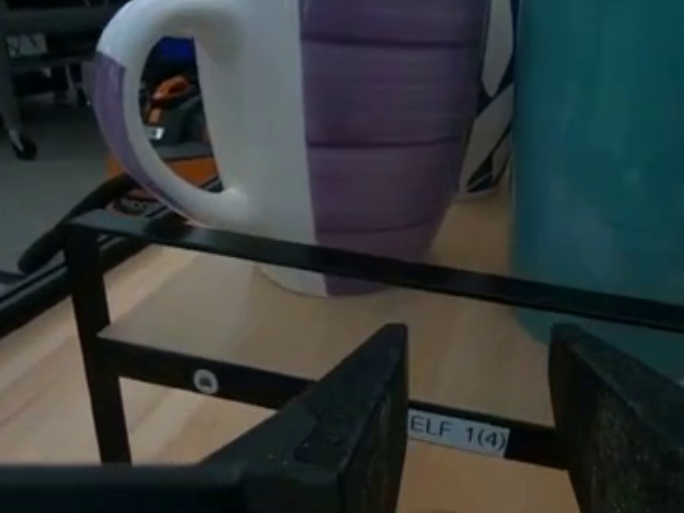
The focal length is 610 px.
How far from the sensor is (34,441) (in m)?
0.34

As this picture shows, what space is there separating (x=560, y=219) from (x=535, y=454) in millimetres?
59

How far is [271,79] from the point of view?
0.15 m

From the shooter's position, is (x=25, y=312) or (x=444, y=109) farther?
(x=25, y=312)

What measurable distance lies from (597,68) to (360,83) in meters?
0.06

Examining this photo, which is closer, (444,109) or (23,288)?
(444,109)

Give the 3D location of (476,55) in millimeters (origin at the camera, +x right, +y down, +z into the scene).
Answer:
(37, -56, 163)

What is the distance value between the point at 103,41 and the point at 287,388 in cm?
9.0

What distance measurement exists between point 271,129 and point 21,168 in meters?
3.79

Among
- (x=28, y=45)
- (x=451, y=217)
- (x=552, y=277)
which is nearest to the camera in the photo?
(x=552, y=277)

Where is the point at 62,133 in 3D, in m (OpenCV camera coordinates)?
(-1.743, -0.781, 4.105)

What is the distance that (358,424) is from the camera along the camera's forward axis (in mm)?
69

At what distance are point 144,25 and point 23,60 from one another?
4056 mm

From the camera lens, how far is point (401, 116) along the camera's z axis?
15.3 centimetres

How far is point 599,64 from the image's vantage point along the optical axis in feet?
0.42

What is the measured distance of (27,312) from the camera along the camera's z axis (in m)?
0.47

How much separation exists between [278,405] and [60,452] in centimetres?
22.8

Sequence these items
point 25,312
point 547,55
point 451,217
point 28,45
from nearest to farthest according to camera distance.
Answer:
point 547,55 < point 451,217 < point 25,312 < point 28,45

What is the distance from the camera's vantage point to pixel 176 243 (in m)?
0.15

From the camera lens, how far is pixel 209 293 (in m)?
0.18

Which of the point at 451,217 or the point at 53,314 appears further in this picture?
the point at 53,314

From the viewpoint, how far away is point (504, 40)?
236mm

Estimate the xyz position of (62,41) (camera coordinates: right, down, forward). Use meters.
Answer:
(-1.677, -1.306, 3.936)
